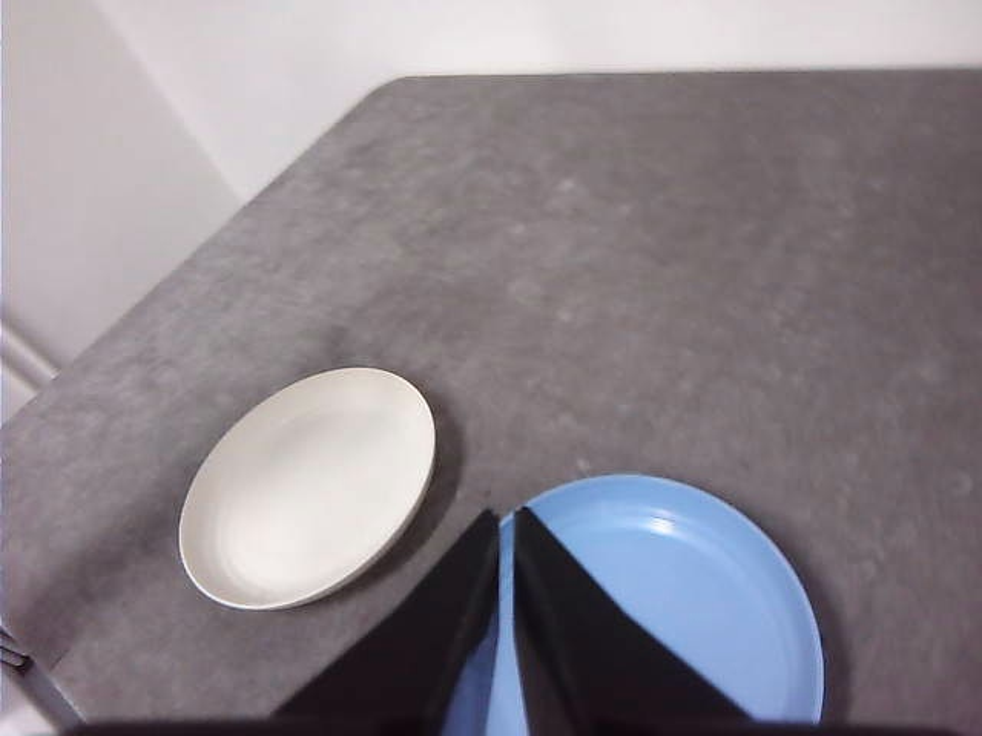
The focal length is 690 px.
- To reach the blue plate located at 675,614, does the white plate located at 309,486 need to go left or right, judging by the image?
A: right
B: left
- A
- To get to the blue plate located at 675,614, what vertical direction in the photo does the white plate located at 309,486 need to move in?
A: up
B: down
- B
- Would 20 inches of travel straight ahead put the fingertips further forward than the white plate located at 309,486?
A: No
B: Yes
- B
